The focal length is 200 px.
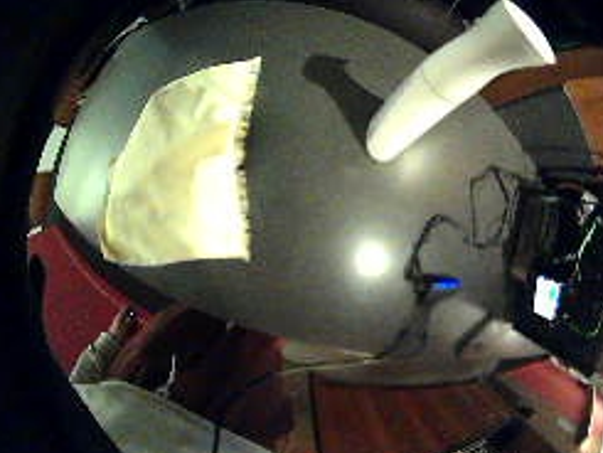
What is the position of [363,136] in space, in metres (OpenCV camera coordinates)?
(0.095, -0.147, 0.296)

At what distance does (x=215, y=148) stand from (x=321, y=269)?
0.242 m

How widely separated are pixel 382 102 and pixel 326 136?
12.7 cm

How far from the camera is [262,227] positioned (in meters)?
0.303

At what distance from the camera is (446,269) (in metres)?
0.316

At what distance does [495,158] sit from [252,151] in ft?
1.703

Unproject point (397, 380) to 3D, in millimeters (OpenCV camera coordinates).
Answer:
(693, 1194, 1122)

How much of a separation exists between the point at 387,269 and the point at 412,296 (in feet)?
0.266

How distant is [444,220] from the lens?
29.3 centimetres

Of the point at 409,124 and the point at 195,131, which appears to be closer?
the point at 409,124

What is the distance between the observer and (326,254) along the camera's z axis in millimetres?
308

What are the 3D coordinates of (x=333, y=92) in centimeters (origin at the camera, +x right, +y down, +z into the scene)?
(4.5, -22.8, 29.1)

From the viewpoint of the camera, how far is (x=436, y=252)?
12.31 inches

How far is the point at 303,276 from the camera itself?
30.9 centimetres

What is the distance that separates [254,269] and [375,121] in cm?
28.4

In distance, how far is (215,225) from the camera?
0.283 meters

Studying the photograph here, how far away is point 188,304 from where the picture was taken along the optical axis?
306 millimetres

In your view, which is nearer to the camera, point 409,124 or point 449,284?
point 409,124

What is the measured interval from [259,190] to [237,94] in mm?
165

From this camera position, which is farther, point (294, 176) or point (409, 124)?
point (294, 176)

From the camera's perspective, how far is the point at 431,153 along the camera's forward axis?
0.297 metres
